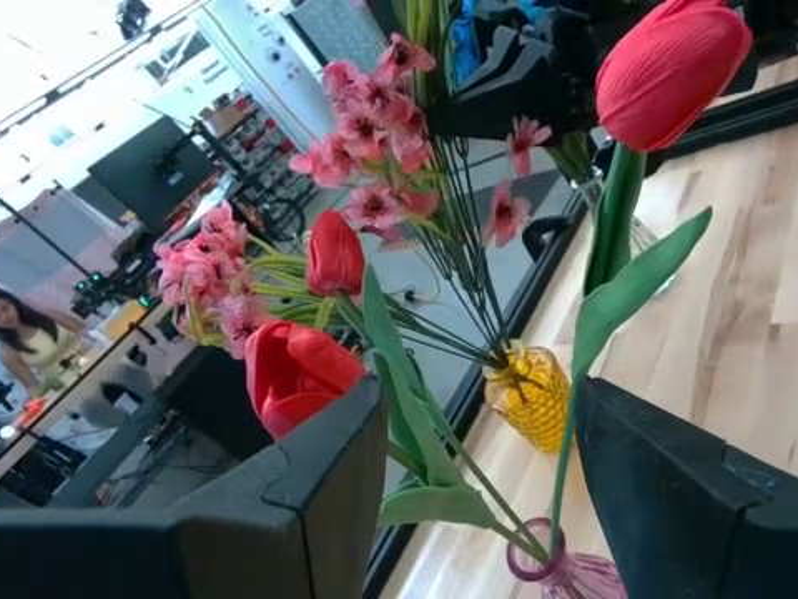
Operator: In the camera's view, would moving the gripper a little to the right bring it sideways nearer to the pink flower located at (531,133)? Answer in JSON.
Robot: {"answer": "yes"}
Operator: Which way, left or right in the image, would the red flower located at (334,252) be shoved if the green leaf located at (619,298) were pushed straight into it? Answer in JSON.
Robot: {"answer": "left"}
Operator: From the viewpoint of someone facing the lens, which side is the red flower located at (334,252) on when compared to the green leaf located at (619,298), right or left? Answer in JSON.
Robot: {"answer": "right"}
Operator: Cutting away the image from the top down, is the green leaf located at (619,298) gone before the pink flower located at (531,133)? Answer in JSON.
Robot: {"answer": "no"}
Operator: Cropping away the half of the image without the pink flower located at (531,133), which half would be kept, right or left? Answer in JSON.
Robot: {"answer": "right"}
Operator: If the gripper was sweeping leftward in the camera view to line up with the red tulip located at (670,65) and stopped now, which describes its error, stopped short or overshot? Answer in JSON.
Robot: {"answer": "overshot"}
